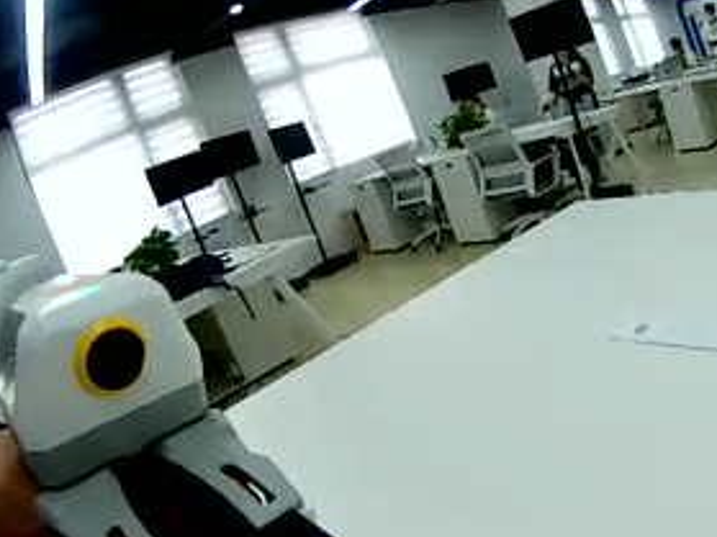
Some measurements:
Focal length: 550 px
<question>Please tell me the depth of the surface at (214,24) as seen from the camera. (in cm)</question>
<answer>The camera is 463.0 cm from the surface at (214,24).</answer>
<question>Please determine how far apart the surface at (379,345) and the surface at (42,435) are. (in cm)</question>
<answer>That's roughly 72.3 cm.</answer>
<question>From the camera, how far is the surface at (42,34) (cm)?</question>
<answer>Close to 268.4 cm.</answer>
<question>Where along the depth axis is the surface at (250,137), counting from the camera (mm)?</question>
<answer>About 4780 mm from the camera.</answer>
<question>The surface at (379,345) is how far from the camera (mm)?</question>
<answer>It's roughly 861 mm from the lens.</answer>
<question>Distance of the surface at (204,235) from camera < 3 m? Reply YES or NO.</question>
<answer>NO</answer>
